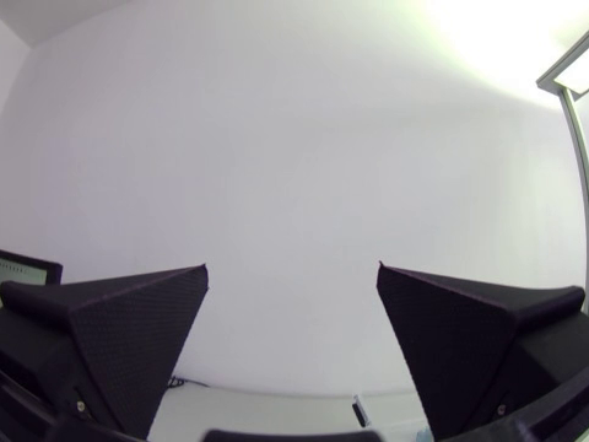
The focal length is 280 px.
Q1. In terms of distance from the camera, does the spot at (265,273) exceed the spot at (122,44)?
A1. No

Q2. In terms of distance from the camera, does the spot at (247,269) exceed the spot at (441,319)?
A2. Yes

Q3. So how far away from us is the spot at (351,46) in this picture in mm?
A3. Close to 969 mm.

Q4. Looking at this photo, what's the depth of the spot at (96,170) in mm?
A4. 958 mm.

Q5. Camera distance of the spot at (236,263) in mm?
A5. About 889 mm.

